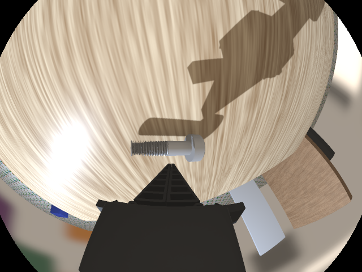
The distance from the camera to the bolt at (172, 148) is 12 centimetres.
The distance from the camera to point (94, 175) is 14 centimetres.
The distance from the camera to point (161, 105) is 11 centimetres.
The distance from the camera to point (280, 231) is 104 centimetres.
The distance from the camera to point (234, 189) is 180 centimetres.
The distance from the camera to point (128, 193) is 20 centimetres.
